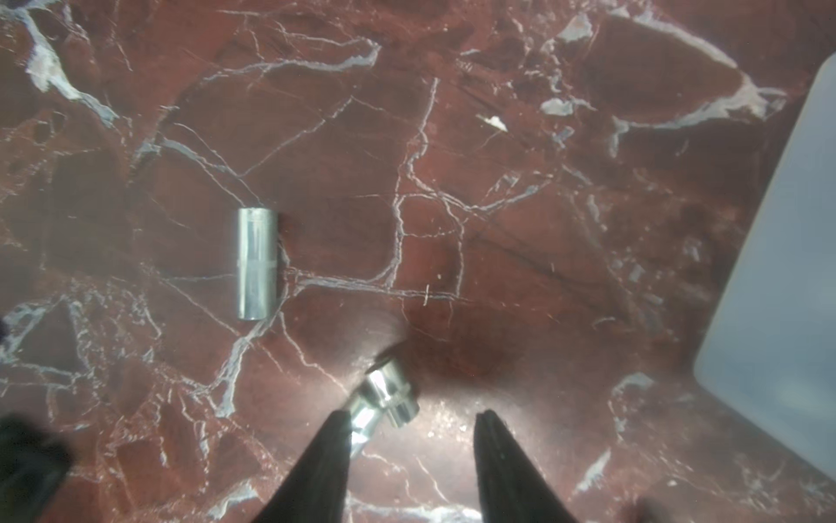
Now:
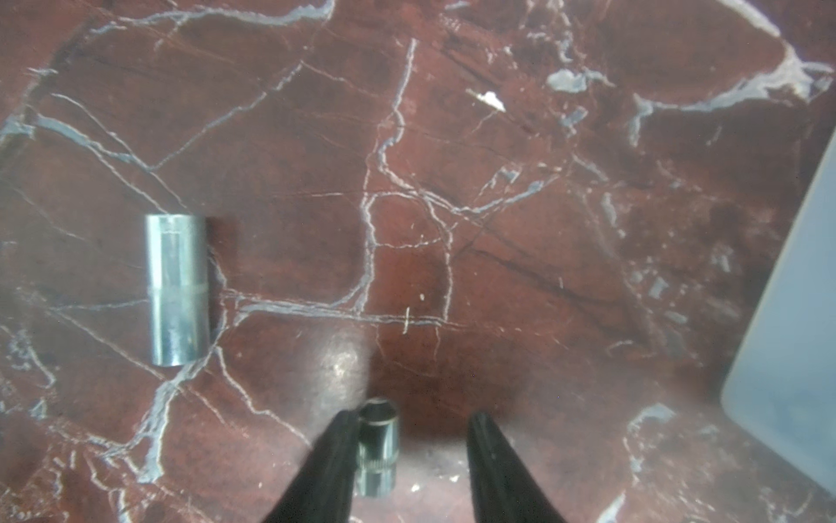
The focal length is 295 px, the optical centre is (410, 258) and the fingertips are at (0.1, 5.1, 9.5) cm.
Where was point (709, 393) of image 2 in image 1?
[683, 365]
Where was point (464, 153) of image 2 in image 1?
[474, 163]
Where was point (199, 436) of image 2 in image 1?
[262, 382]
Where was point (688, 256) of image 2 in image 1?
[662, 247]
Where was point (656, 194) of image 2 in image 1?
[633, 195]
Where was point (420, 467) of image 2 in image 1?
[436, 414]
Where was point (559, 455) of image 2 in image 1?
[551, 412]
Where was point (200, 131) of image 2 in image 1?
[276, 148]
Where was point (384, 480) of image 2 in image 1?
[410, 414]
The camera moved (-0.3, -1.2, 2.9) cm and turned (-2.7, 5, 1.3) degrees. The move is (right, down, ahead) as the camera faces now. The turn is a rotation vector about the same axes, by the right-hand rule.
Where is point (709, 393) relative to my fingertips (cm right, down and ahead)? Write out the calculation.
In image 1: (683, 365)
Lens distortion: small
Without the rotation = (683, 365) rotated by (2.7, -5, -1.3) degrees = (637, 337)
Parallax in x = 637 - 709 = -72 px
Pixels from centre = 637 - 410 = 227 px
Depth = (focal length * move right - pixels from centre * move ahead) / parallax = (295 * (-0.3) - 227 * 2.9) / (-72) = (-88.5 - 658.3) / (-72) = -746.8 / (-72) = 10.4 cm
Right of the camera ~ 10.6 cm
Down from the camera ~ 4.5 cm
Offset = (right, down, depth) - fingertips = (10.6, 4.5, 10.4) - (0.1, 5.1, 9.5) = (10.5, -0.6, 0.9) cm
Between the fingers? no
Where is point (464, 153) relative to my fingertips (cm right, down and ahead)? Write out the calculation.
In image 1: (474, 163)
Lens distortion: small
Without the rotation = (474, 163) rotated by (2.7, -5, -1.3) degrees = (446, 148)
Parallax in x = 446 - 464 = -18 px
Pixels from centre = 446 - 410 = 36 px
Depth = (focal length * move right - pixels from centre * move ahead) / parallax = (295 * (-0.3) - 36 * 2.9) / (-18) = (-88.5 - 104.4) / (-18) = -192.9 / (-18) = 10.7 cm
Right of the camera ~ 2.0 cm
Down from the camera ~ -3.5 cm
Offset = (right, down, depth) - fingertips = (2.0, -3.5, 10.7) - (0.1, 5.1, 9.5) = (1.9, -8.6, 1.2) cm
Between the fingers? no
